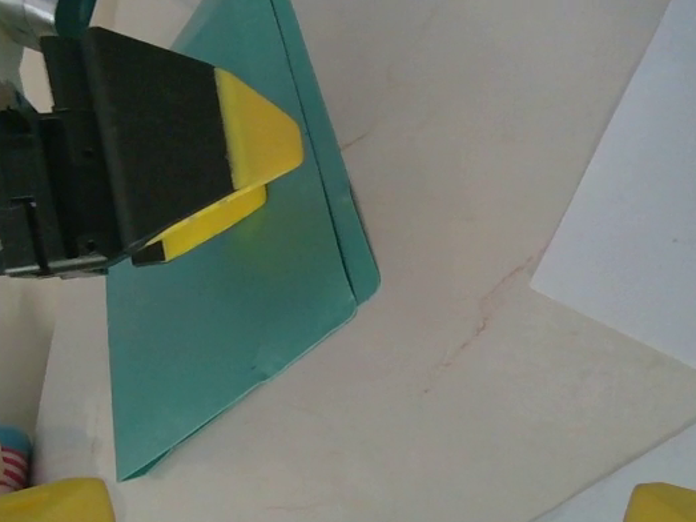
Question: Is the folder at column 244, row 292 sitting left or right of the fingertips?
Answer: left

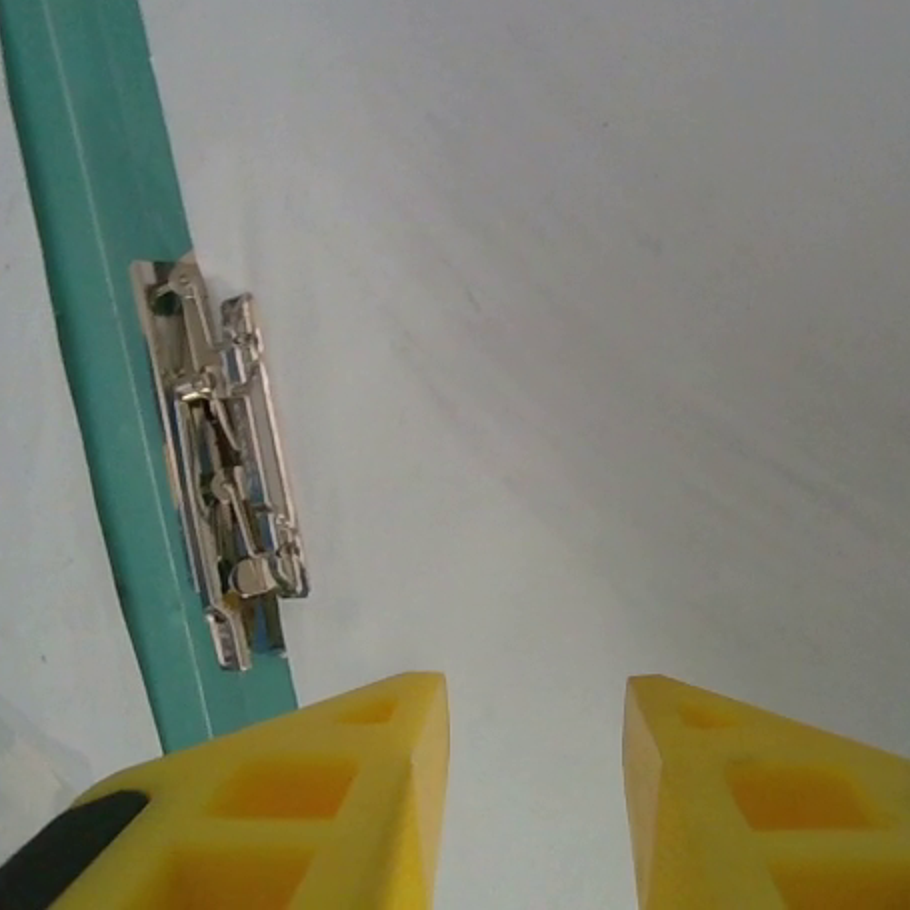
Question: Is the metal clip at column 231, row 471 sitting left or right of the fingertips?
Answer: left

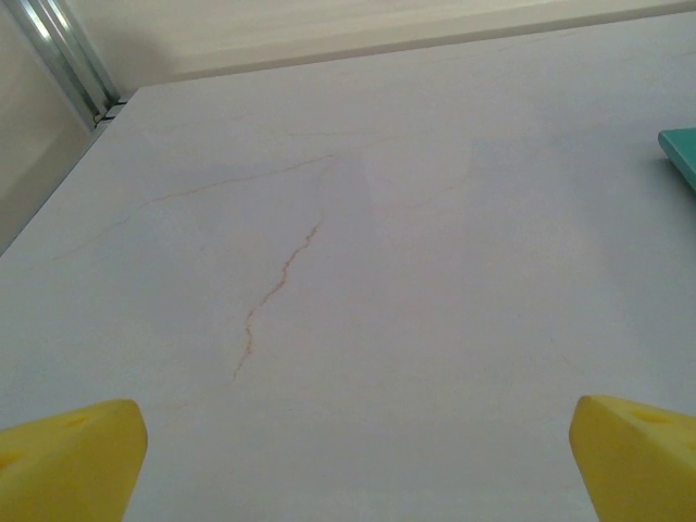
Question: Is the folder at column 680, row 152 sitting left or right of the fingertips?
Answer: right

